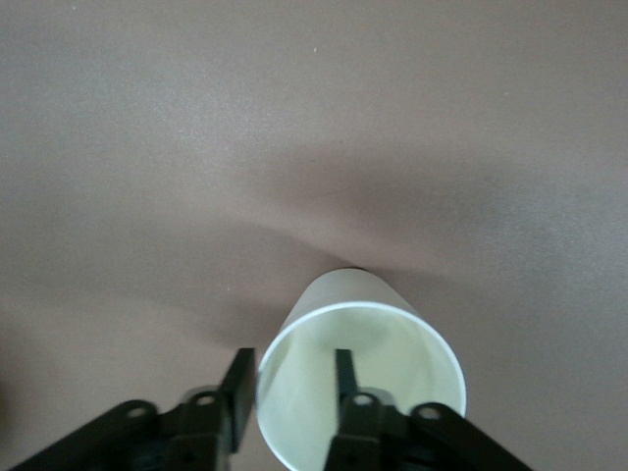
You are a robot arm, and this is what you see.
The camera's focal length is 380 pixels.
How long is a straight line from the fingertips to the cup? Report lengths in millimetres.
14 millimetres, roughly.
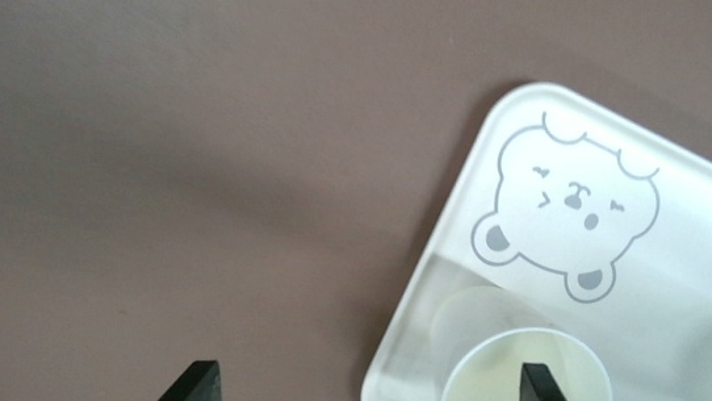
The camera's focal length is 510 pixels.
How long is a straight line from the fingertips to the tray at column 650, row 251? Report lengths in millimetres.
210 millimetres, roughly.
